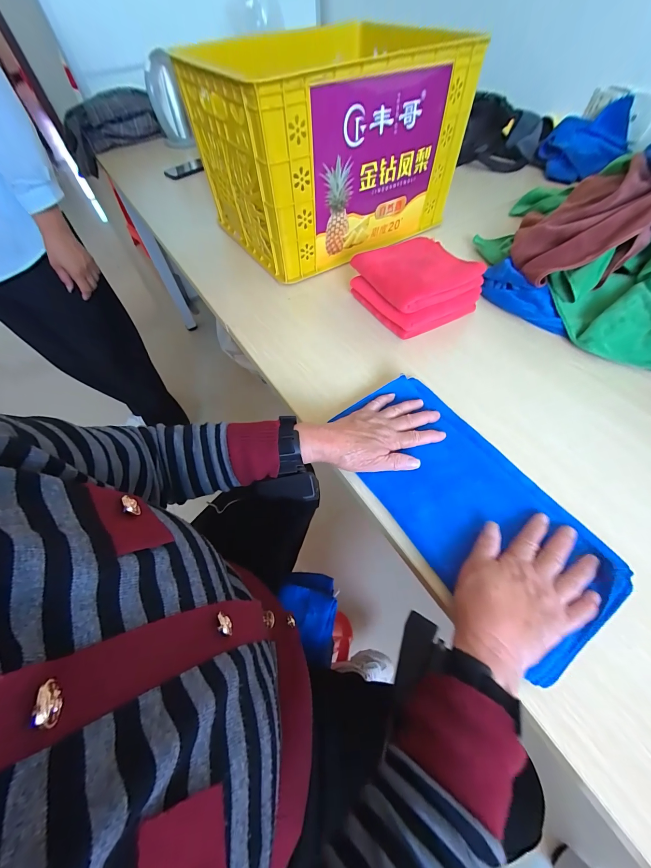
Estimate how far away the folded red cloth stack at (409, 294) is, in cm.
55.5
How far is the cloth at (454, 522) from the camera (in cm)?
36.4
